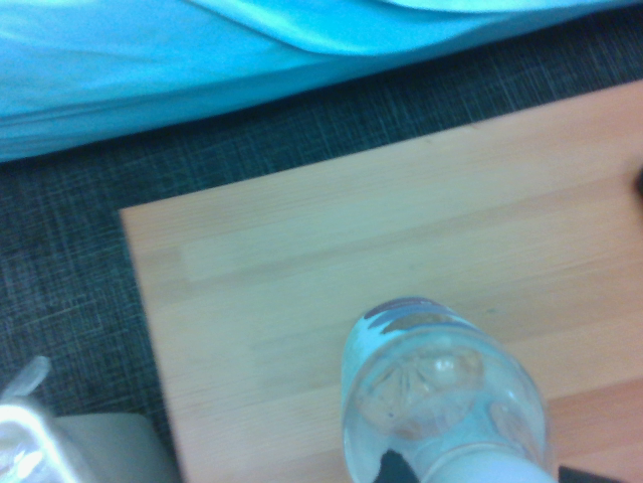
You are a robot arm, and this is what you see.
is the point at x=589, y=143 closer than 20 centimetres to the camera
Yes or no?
No
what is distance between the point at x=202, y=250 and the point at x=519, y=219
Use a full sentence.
The point at x=202, y=250 and the point at x=519, y=219 are 24.2 centimetres apart.
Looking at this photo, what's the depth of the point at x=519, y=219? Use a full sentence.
The distance between the lens and the point at x=519, y=219 is 46.3 centimetres.
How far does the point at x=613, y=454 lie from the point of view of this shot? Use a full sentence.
The point at x=613, y=454 sits 43.4 centimetres from the camera.
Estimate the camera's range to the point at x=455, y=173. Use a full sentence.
The distance from the camera to the point at x=455, y=173 is 46.8 centimetres.
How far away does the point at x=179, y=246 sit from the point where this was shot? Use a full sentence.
By my estimate, the point at x=179, y=246 is 46.7 centimetres from the camera.
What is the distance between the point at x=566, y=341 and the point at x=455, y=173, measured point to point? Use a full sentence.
Measured in 3D, the distance from the point at x=566, y=341 to the point at x=455, y=173 is 14.7 centimetres.
